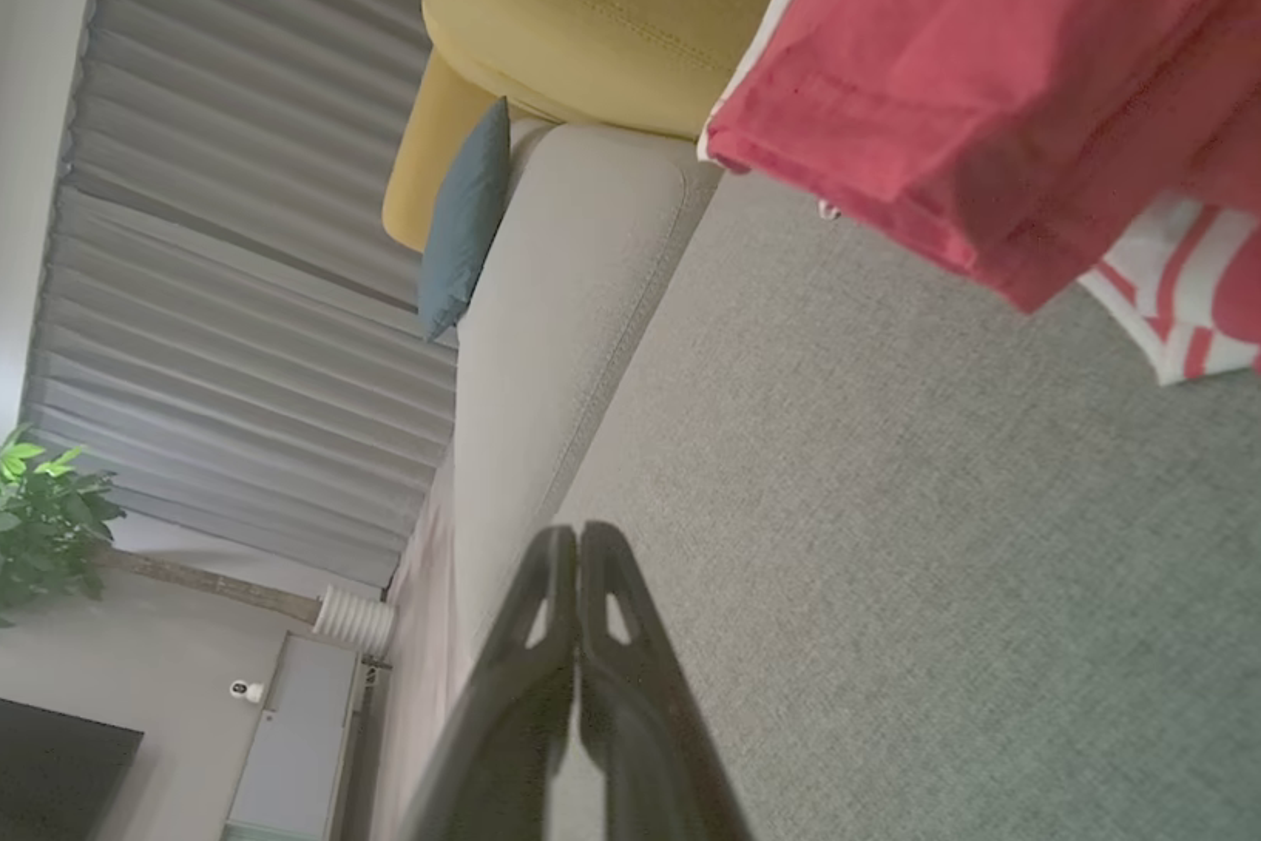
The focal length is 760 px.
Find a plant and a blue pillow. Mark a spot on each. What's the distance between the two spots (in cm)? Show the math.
Plant: pixel (31, 510), depth ≈ 323.0 cm
Blue pillow: pixel (469, 201), depth ≈ 170.0 cm
Gap in the image plane ≈ 221.8 cm
Depth gap = 323.0 - 170.0 = 153.0 cm
Straight-line distance = sqrt(gap in the image plane^2 + depth gap^2) = sqrt(221.8^2 + 153.0^2) = 269.5 cm
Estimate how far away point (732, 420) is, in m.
0.287
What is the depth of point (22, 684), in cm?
294.5
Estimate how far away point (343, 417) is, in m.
4.064
